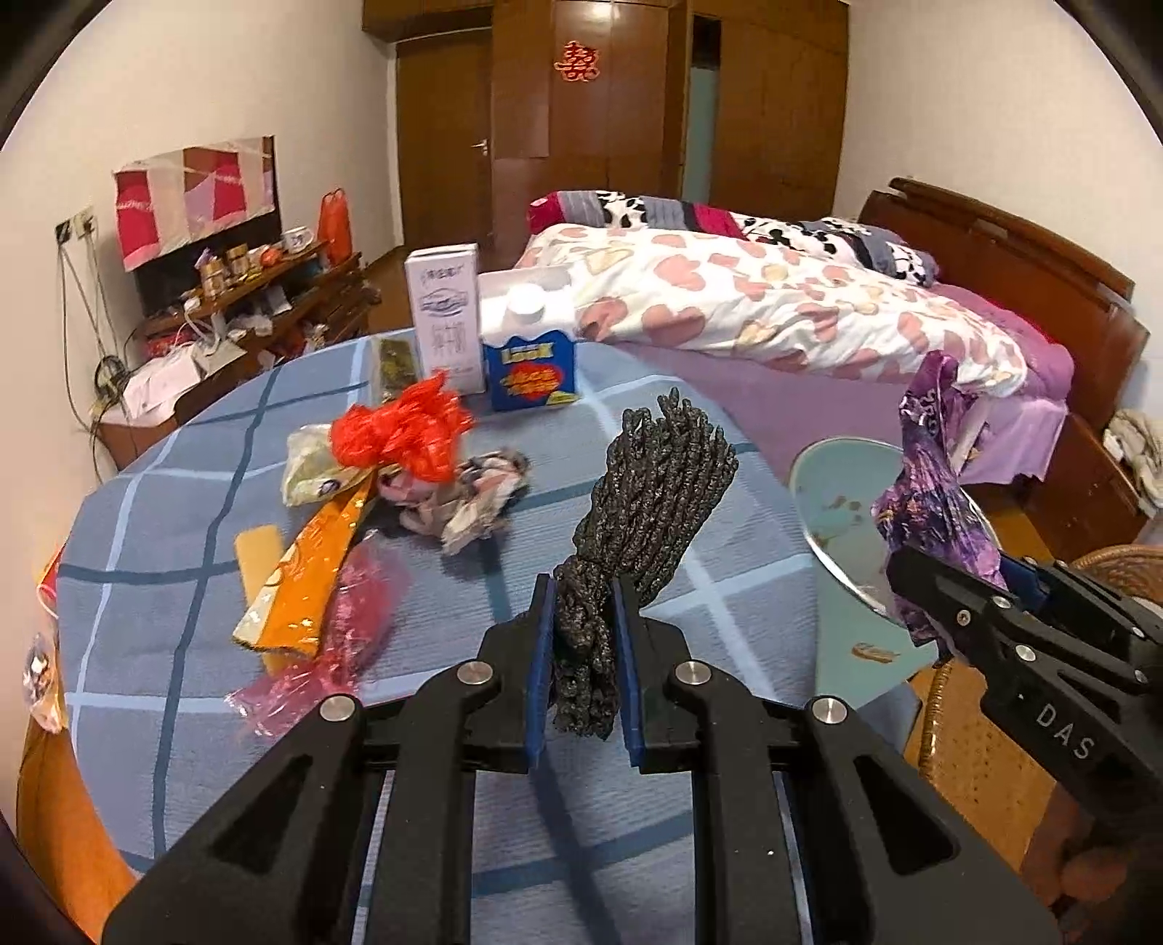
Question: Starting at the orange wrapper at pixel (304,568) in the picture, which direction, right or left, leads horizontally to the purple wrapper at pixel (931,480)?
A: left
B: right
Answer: B

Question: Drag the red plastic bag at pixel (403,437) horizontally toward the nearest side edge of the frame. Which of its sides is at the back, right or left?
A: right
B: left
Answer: A

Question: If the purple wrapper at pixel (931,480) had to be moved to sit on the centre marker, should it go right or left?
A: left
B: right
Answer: A

